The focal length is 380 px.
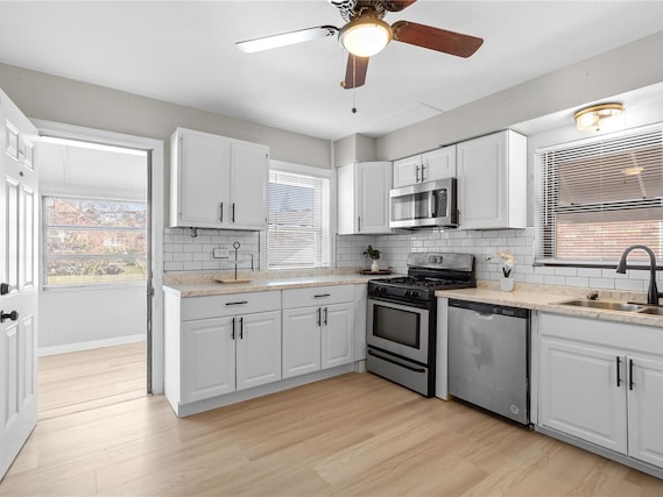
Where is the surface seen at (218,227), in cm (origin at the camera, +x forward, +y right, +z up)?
(333, -98, 18)

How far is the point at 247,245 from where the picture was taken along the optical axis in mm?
3801

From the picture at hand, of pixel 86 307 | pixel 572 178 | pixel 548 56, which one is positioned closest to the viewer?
pixel 548 56

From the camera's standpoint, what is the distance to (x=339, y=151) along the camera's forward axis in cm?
439

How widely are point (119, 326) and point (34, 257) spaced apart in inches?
97.1

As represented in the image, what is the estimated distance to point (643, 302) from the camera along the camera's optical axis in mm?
2466

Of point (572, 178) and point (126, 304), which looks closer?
point (572, 178)

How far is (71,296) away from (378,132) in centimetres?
403

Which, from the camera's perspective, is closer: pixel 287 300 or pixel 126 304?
pixel 287 300

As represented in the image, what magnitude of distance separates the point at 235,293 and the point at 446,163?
220 cm

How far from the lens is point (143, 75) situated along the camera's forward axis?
2.85m

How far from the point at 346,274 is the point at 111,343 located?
3.02 m

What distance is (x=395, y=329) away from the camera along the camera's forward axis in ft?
11.1

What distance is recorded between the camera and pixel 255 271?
150 inches

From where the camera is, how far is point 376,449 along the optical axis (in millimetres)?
2317

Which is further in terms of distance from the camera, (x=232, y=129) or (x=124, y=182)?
(x=124, y=182)

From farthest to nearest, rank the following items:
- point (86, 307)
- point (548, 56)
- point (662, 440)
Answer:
point (86, 307)
point (548, 56)
point (662, 440)

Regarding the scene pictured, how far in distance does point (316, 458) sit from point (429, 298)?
4.81 ft

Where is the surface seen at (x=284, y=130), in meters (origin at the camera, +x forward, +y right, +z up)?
(4.07, -0.49, 1.26)

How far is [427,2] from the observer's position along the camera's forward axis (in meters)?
1.98

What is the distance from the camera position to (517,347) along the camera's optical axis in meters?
2.52

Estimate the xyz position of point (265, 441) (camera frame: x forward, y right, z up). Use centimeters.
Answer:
(243, -42, -123)

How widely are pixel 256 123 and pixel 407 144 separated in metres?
1.56
